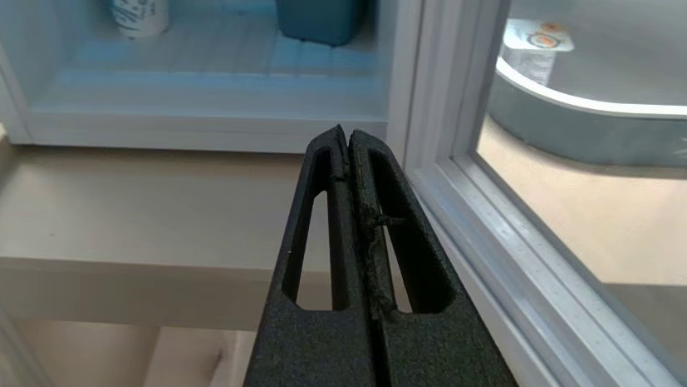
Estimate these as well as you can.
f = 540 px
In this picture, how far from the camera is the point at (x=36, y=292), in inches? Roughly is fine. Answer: 17 in
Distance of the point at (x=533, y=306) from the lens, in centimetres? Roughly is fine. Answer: 31 cm
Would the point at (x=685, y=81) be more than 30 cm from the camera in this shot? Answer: yes
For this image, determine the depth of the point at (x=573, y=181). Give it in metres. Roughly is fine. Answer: 0.48 m
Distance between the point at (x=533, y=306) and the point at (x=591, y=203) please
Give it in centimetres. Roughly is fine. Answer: 19 cm
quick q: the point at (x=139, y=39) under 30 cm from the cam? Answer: no
